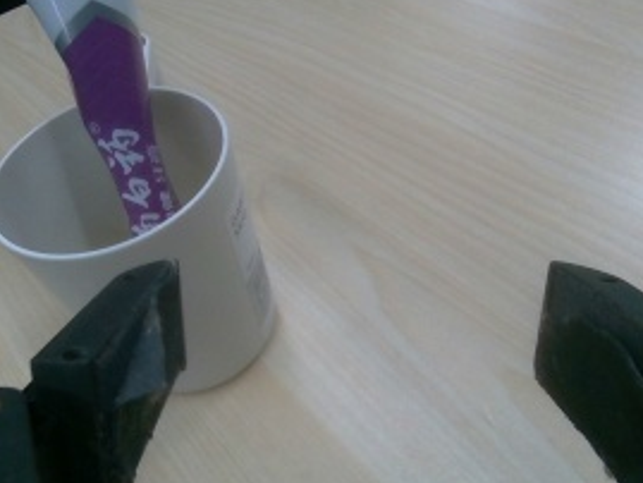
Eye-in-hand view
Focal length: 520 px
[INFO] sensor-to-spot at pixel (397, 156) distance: 289 mm
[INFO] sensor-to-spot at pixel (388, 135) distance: 302 mm
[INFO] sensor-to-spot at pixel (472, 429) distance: 191 mm
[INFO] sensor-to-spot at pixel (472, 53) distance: 345 mm
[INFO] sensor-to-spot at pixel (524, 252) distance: 239 mm
